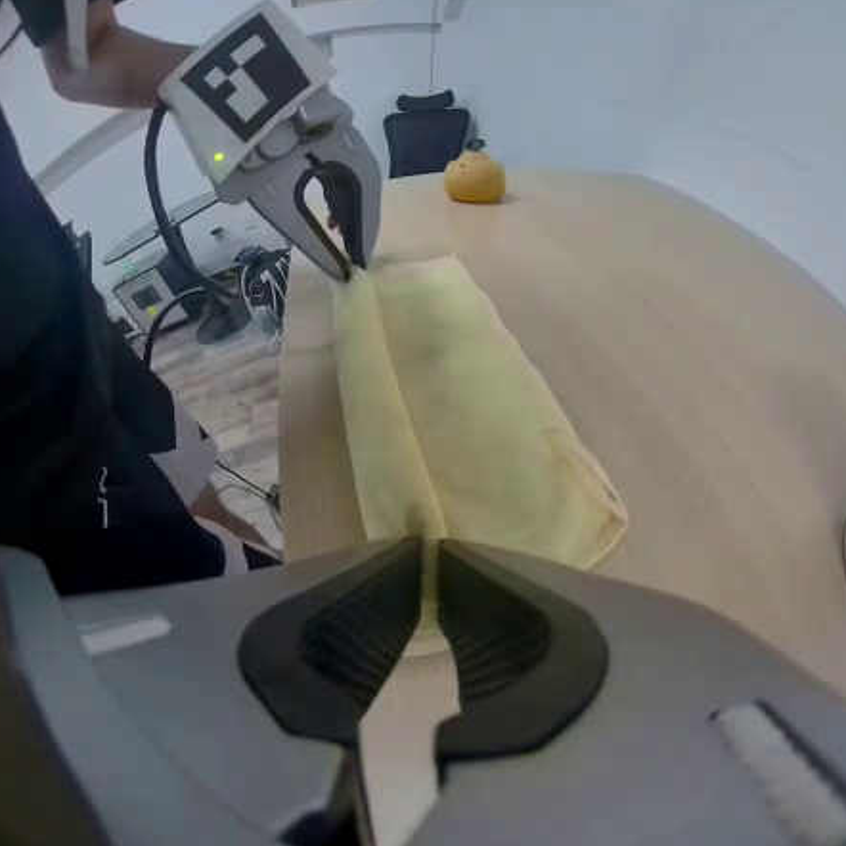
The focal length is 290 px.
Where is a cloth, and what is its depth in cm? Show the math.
Location: (464, 445)
Edge pixels: (349, 438), (557, 405)
Size in pixels = √((557 − 349)² + (438 − 405)²) = 211 px
Actual size ≈ 12.2 cm
Distance = focal length × actual size ÷ size in pixels = 290 × 12.2 ÷ 211 = 16.8 cm
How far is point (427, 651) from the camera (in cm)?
10.9
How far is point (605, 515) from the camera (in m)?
0.125
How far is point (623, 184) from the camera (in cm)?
52.8
